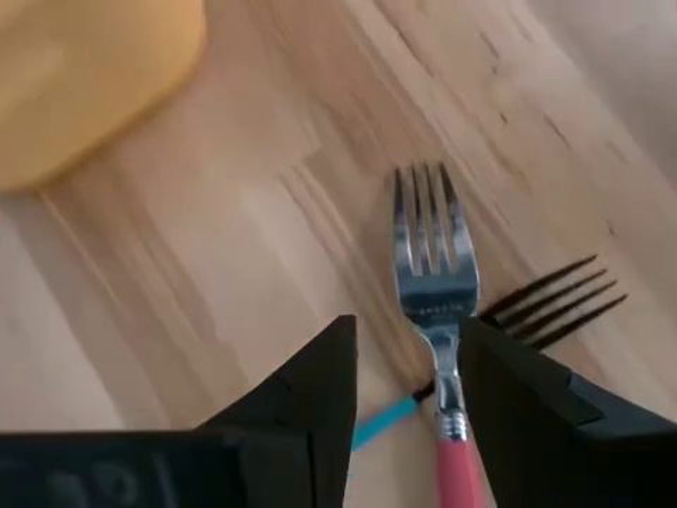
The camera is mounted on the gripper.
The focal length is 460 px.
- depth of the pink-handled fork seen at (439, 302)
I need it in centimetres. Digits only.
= 16.0
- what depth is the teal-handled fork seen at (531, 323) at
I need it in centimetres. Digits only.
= 15.8
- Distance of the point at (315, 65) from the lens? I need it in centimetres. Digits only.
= 18.1
